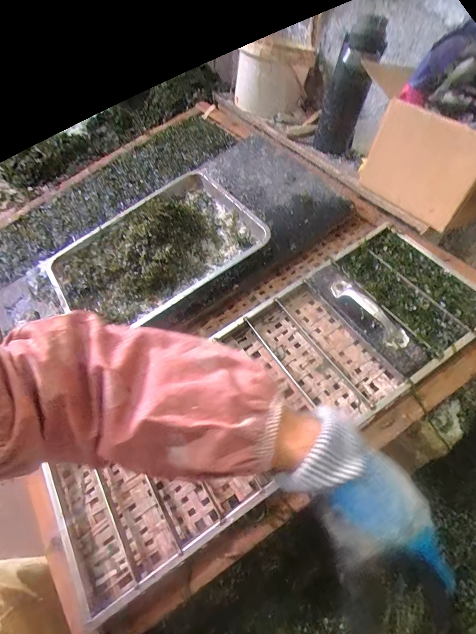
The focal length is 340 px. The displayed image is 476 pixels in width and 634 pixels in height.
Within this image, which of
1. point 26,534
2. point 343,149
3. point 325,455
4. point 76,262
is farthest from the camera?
point 26,534

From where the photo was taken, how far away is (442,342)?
50.9 cm

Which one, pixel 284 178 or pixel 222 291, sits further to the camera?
pixel 284 178

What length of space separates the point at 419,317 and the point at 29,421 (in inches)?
20.90

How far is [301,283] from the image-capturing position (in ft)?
1.95

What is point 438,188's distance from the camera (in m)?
0.56

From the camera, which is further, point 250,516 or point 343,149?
point 343,149

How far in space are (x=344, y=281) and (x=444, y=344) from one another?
0.18 m

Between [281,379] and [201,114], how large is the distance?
0.76m

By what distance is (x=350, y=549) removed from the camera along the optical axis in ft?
0.79

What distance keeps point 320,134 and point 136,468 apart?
790 mm

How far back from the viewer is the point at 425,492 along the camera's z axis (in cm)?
57.6

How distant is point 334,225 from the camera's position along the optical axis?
646 millimetres

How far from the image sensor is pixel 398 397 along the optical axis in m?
0.49

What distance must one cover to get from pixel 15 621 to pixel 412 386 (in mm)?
581

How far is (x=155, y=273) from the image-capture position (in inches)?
24.55

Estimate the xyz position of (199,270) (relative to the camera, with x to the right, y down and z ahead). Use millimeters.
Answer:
(-74, -87, 636)

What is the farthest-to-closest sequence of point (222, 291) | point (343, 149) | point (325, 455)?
point (343, 149) → point (222, 291) → point (325, 455)

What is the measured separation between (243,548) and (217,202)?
0.60 meters

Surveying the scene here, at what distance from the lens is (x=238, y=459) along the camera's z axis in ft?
0.79

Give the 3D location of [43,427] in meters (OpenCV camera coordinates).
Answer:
(-0.134, 0.076, 0.230)

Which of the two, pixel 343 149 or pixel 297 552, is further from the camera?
pixel 343 149

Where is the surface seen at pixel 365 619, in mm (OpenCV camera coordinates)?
(165, 393, 435)
